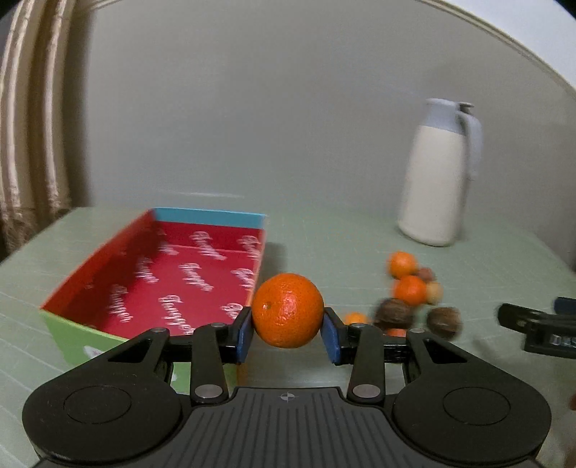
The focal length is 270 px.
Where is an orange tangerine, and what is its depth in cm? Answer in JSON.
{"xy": [287, 310], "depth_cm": 11.6}
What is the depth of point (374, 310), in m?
0.25
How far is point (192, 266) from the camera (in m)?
0.31
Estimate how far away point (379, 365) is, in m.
0.07
